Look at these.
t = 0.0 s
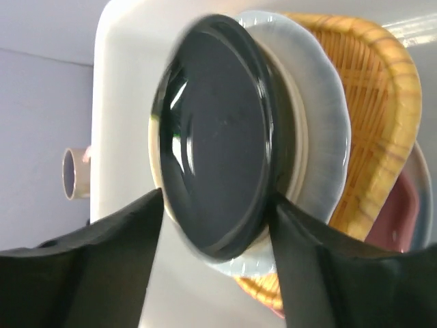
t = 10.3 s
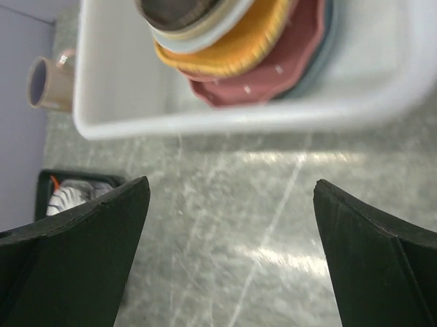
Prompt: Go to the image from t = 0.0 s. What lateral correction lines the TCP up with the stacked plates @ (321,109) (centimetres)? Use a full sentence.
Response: Compared with the fingertips, the stacked plates @ (321,109) sit off to the side by 5.4 cm to the right.

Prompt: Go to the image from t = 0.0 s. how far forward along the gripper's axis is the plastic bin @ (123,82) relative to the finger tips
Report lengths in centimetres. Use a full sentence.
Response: For the fingertips to be even with the plastic bin @ (123,82), the arm must advance 18.3 cm.

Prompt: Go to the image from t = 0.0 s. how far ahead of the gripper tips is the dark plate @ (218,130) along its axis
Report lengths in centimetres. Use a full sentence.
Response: Looking down the gripper's axis, the fingertips are behind the dark plate @ (218,130) by 3.5 cm.

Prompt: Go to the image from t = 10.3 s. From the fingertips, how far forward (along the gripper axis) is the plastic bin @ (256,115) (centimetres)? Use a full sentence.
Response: The remaining forward travel before the fingers are even with the plastic bin @ (256,115) is 6.8 cm.

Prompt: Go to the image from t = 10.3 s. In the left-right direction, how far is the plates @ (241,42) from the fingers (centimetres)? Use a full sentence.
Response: Measured left/right from the fingertips, the plates @ (241,42) sit 0.6 cm to the right.

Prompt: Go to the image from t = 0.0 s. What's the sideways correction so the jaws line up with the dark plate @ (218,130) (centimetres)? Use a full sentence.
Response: In the left-right direction, the dark plate @ (218,130) is displaced from the claw by 0.2 cm to the right.

